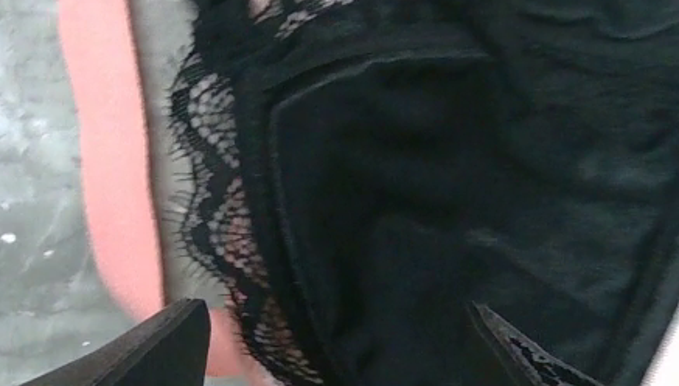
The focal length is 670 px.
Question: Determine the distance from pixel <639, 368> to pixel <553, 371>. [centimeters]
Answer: 12.7 centimeters.

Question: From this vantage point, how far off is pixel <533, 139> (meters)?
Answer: 0.192 meters.

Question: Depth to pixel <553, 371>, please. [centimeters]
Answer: 9.9 centimeters.

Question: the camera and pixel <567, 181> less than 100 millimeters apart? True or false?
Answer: False.

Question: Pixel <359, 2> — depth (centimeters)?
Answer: 18.2 centimeters.

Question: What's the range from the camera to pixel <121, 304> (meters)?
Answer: 0.195 meters.

